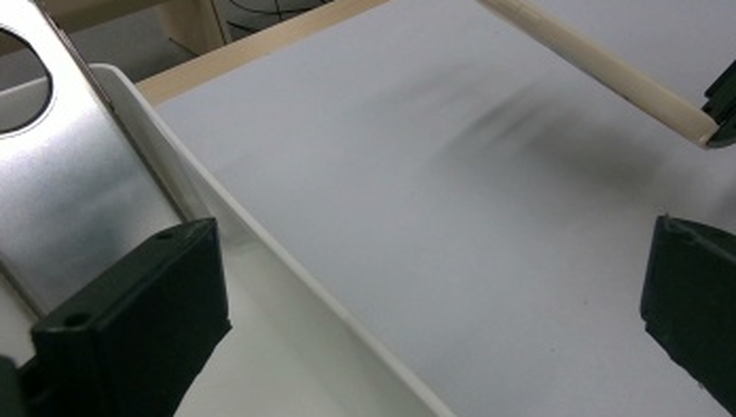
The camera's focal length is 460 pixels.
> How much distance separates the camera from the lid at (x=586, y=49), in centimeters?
About 22.0 cm from the camera.
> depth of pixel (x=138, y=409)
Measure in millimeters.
Looks like 69 mm.
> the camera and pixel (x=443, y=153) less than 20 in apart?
Yes
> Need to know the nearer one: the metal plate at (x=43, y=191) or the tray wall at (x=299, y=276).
That would be the tray wall.
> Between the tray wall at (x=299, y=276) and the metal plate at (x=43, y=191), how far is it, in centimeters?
Somewhere around 16.9 cm.
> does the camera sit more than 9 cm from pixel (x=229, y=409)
Yes
